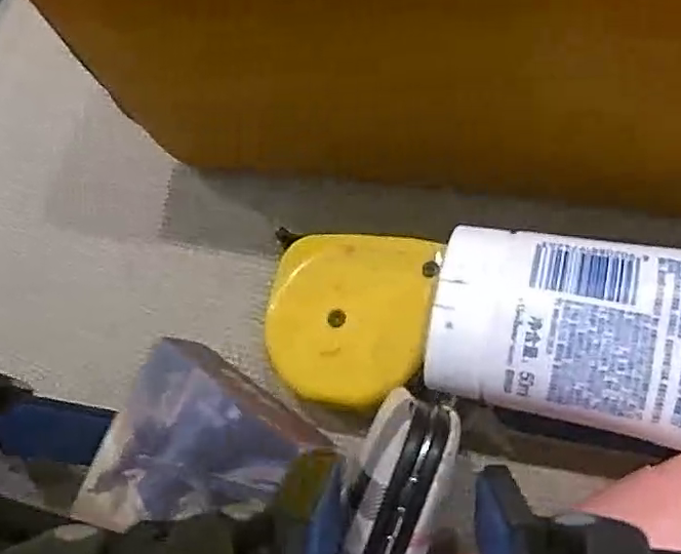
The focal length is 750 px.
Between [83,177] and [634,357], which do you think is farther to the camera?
[83,177]

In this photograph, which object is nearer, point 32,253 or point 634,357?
point 634,357

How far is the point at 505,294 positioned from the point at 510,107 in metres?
0.048

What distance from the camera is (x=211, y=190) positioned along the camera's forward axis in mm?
270

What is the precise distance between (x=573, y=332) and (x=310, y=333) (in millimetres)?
78

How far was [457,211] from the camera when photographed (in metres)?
0.234

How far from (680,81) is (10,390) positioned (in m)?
0.195

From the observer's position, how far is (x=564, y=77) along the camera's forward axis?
0.561 feet

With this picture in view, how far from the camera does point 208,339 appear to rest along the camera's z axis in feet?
0.808

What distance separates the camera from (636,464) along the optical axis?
0.187 metres

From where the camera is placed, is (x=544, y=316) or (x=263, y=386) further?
(x=263, y=386)

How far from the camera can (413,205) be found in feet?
0.785

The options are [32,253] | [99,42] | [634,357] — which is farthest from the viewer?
[32,253]

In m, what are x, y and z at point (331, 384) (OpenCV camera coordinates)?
(-0.003, 0.030, 0.213)

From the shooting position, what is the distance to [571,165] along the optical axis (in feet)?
0.674

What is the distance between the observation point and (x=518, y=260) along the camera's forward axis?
0.617 ft

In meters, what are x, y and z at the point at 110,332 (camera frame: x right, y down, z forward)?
(-0.081, 0.019, 0.262)

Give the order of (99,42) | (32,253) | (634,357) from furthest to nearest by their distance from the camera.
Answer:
(32,253)
(99,42)
(634,357)

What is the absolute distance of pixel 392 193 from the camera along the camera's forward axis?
244 millimetres

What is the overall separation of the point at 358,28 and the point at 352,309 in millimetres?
81

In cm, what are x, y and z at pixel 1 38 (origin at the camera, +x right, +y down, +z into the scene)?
(-18.2, -12.6, 36.8)

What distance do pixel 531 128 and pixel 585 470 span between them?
0.091 m
